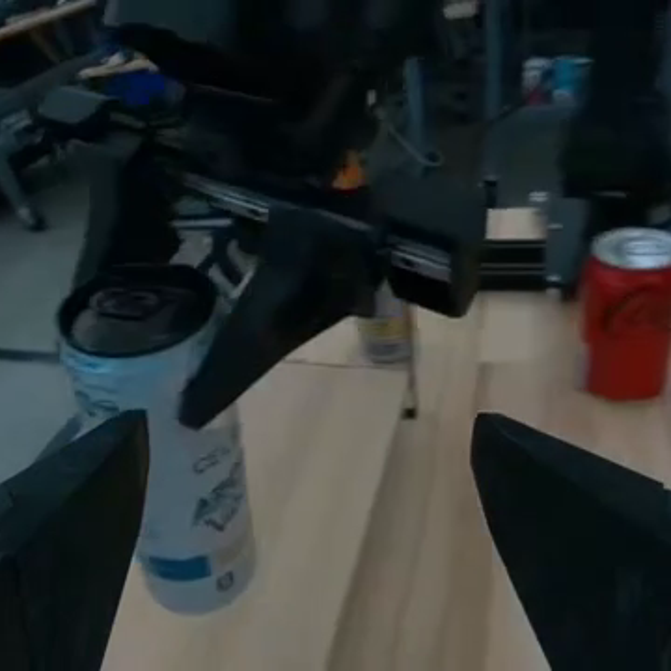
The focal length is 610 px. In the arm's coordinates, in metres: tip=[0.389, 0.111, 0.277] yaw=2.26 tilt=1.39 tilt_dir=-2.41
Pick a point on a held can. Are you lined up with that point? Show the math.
Held can: at (168, 448)
Spot straight below the gripper: below the image
Error right in the image: about -0.057 m
Error up in the image: about 0.073 m
Image right, in the arm's axes = (cos(yaw), sin(yaw)) = (cos(2.26), sin(2.26)) = (-0.636, 0.772)
Image up, in the arm's axes = (-sin(yaw), cos(yaw)) = (-0.772, -0.636)
Move = error right * image right + error up * image up = -0.057 * (-0.636, 0.772) + 0.073 * (-0.772, -0.636) = (-0.020, -0.090) m
New position = tip + move = (0.389, 0.111) + (-0.020, -0.090) = (0.369, 0.021) m
Distance to move = sqrt((-0.020)^2 + (-0.090)^2) = 0.092 m
Lined up (within 0.02 m)? 0.092 >= 0.02, so no
